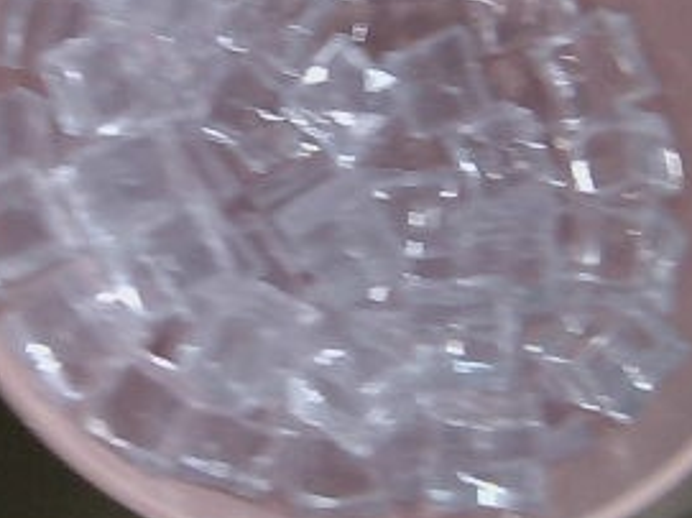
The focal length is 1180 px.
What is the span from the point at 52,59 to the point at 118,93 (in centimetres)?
1.9

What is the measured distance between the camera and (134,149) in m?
0.28

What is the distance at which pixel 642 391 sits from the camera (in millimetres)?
279

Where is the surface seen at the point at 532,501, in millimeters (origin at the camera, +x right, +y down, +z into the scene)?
(40, 52, 266)

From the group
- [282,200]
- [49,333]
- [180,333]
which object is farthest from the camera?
[282,200]

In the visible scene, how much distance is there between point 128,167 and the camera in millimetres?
276

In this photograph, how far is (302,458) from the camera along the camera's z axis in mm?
271

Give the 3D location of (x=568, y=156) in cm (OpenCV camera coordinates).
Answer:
(5.6, -2.6, 31.5)

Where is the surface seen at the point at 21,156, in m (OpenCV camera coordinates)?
(-0.072, -0.023, 0.258)

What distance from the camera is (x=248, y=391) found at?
0.27 meters

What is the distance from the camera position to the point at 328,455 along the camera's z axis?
10.78 inches

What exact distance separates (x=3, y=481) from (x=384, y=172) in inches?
5.31

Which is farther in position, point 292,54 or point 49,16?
point 292,54

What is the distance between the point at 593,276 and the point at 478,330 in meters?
0.03

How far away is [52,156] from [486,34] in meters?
0.12

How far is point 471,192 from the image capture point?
0.31 m

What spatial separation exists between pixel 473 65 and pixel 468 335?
7.4 centimetres

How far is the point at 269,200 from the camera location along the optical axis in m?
0.30

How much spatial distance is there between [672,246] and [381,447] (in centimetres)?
8.7

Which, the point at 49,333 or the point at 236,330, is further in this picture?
the point at 236,330

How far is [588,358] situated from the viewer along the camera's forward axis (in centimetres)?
28.8

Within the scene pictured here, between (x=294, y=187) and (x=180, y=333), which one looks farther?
(x=294, y=187)

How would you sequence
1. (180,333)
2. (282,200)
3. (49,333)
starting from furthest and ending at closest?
1. (282,200)
2. (180,333)
3. (49,333)
